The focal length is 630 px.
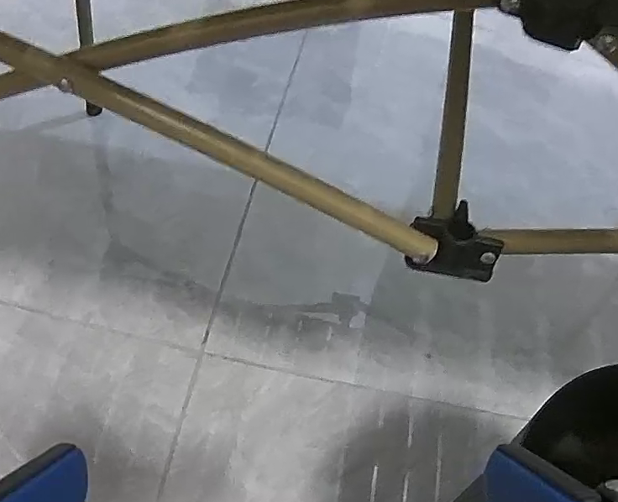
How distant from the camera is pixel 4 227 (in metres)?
0.684

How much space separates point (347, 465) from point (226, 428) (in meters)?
0.119

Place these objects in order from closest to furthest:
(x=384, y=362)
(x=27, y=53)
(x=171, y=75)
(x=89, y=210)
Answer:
1. (x=27, y=53)
2. (x=384, y=362)
3. (x=89, y=210)
4. (x=171, y=75)

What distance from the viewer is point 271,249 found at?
71.2 cm

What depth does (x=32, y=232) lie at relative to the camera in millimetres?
683

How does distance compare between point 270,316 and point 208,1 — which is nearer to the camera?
point 270,316

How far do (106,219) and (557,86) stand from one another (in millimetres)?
804

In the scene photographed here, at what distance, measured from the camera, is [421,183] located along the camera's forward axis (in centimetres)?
81.9

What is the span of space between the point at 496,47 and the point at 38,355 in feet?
3.080

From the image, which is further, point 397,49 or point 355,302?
point 397,49

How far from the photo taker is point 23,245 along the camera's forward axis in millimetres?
670

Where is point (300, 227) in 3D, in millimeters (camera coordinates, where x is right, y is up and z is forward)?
(-10, 28, 741)

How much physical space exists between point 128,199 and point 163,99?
0.202 meters

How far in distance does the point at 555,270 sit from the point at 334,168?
31.4 cm

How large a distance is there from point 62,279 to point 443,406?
16.84 inches

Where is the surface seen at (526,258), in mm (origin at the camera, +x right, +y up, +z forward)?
(275, -7, 759)

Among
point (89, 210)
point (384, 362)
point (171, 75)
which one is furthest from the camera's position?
point (171, 75)

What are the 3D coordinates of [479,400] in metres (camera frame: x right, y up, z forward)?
(0.179, -0.154, 0.623)

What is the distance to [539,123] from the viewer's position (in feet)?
3.135

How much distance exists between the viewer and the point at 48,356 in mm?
588

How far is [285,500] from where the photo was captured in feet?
1.741

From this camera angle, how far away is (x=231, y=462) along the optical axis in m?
0.548

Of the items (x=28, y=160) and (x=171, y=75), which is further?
(x=171, y=75)
